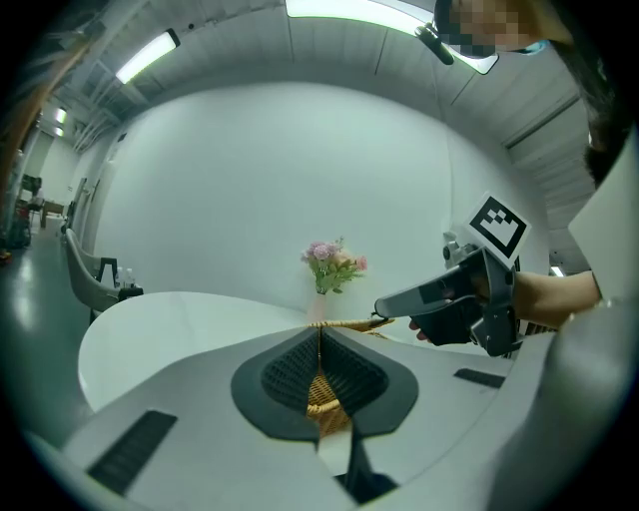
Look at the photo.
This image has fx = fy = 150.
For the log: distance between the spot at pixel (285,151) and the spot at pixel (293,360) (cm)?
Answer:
88.9 cm
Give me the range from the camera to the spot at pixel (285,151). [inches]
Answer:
27.5 in
